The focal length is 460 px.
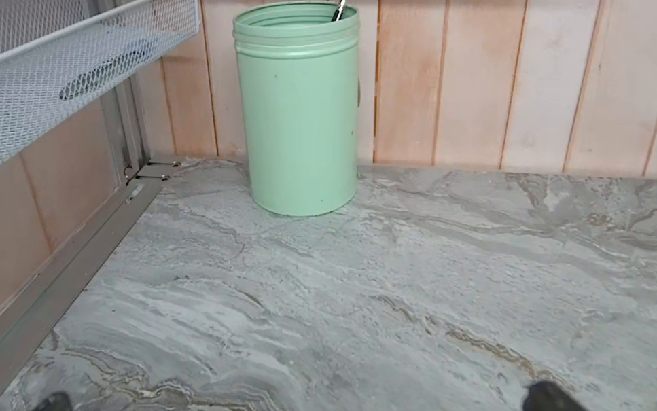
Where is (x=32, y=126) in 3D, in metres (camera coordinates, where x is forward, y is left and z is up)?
(0.234, 0.160, 0.040)

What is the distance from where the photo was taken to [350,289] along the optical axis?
0.34m

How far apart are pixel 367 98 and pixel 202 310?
0.27 m

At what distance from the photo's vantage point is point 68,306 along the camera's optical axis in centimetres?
33.3

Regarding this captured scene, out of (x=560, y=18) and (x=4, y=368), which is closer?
(x=4, y=368)

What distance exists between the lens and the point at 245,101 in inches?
15.28

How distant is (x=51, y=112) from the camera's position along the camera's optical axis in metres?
0.25

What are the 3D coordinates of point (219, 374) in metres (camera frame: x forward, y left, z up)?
(0.287, 0.067, -0.094)

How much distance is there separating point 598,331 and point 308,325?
18.6 centimetres

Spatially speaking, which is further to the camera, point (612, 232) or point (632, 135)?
point (632, 135)

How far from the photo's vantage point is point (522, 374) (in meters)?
0.29

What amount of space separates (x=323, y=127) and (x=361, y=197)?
3.38 inches

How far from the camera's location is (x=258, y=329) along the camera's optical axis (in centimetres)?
31.4

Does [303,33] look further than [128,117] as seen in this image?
No

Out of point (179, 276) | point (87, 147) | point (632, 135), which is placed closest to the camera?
point (179, 276)

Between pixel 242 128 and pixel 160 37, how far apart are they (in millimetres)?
174

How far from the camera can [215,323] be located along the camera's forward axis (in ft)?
1.04

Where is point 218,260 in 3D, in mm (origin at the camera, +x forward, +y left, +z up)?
(369, 90, -40)

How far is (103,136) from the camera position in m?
0.45

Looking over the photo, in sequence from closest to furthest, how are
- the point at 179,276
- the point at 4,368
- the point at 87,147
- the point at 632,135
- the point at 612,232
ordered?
the point at 4,368
the point at 179,276
the point at 612,232
the point at 87,147
the point at 632,135

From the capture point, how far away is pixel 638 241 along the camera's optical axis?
0.38m

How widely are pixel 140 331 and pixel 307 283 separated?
0.12m

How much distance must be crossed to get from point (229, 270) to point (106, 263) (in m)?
0.10
